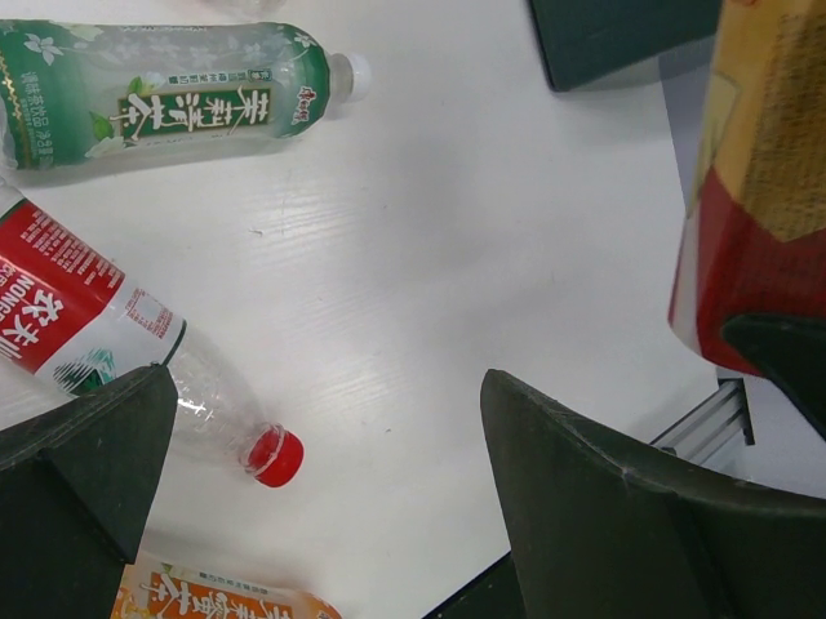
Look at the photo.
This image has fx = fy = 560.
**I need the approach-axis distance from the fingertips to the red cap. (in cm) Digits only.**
5.1

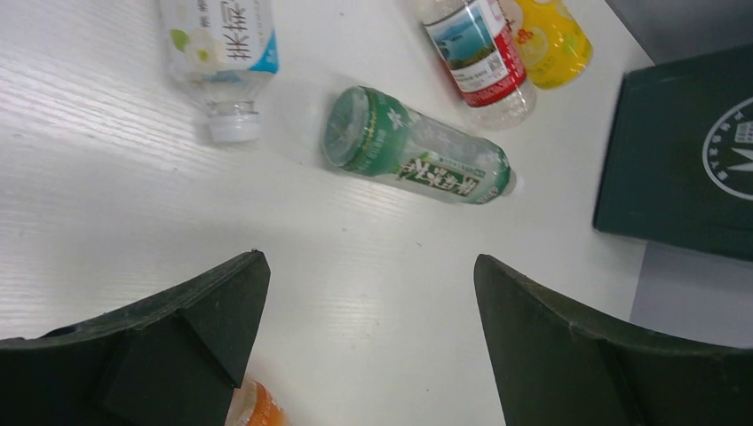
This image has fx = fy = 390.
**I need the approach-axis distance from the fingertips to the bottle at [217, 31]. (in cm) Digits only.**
12.4

